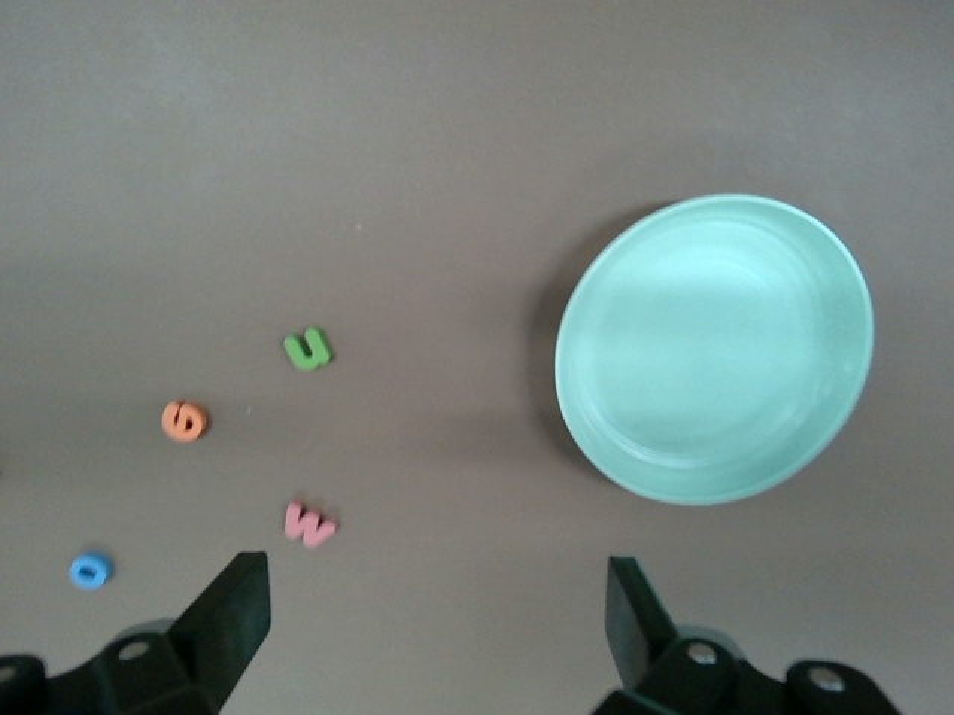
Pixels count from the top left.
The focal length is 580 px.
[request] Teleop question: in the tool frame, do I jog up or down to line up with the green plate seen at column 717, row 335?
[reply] Up
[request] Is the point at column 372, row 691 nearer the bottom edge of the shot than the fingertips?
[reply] Yes
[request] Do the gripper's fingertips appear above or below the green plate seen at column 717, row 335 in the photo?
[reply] Below
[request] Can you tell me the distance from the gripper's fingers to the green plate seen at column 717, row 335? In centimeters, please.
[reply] Roughly 27.7 centimetres
